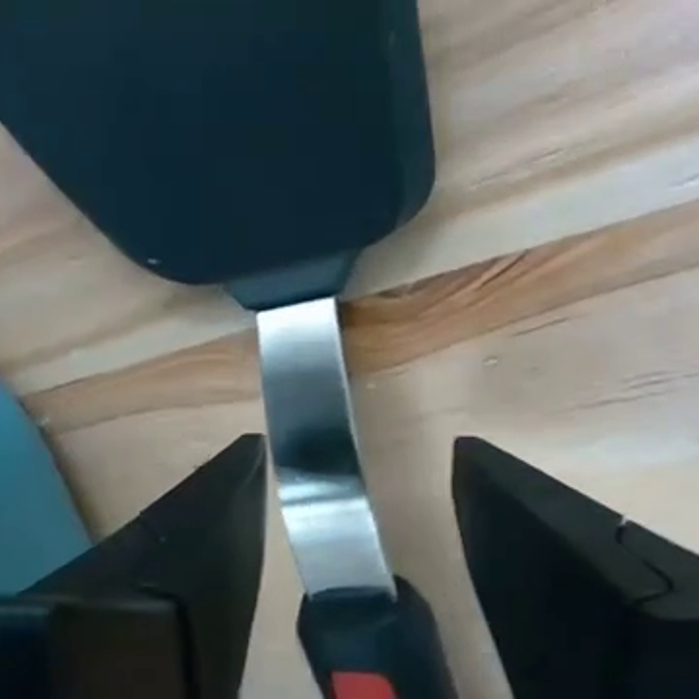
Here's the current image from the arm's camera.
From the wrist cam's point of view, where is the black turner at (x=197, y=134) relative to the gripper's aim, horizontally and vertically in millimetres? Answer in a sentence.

Pointing the fingers straight at the black turner at (x=197, y=134) calls for a shift of 26 millimeters to the left and 54 millimeters up.

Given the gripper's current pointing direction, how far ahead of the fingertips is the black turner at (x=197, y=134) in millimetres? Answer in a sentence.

In the gripper's forward direction, the gap from the tips to the black turner at (x=197, y=134) measures 8 millimeters.

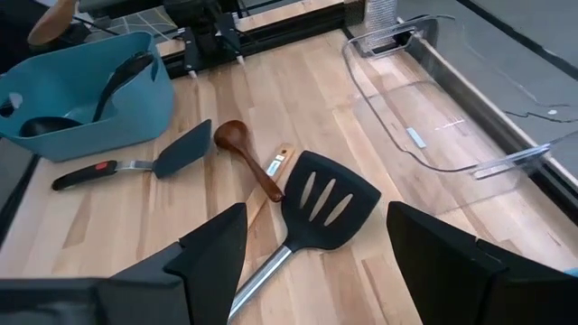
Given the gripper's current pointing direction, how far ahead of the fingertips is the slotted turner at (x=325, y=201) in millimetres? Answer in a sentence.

In the gripper's forward direction, the gap from the tips to the slotted turner at (x=325, y=201) measures 240 millimeters.

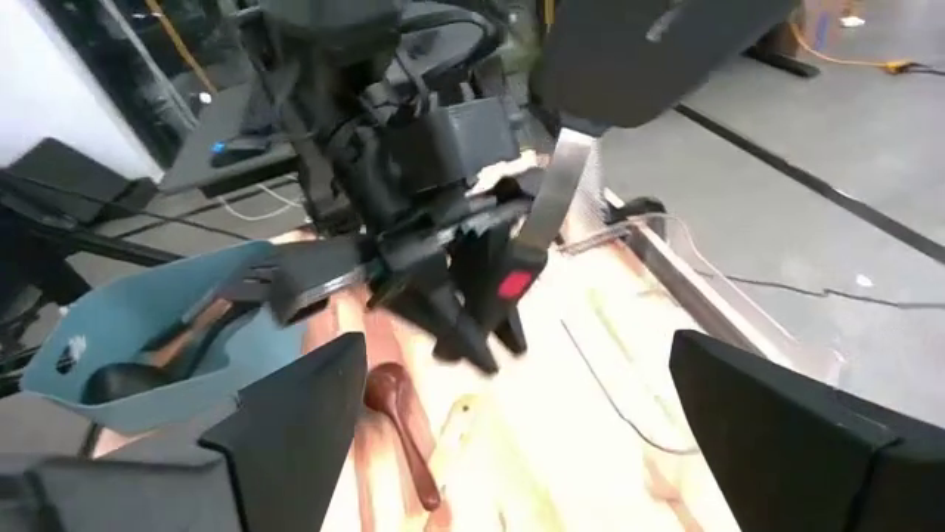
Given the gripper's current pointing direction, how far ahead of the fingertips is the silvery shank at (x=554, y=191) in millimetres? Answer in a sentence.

In the gripper's forward direction, the gap from the tips to the silvery shank at (x=554, y=191) measures 125 millimeters.

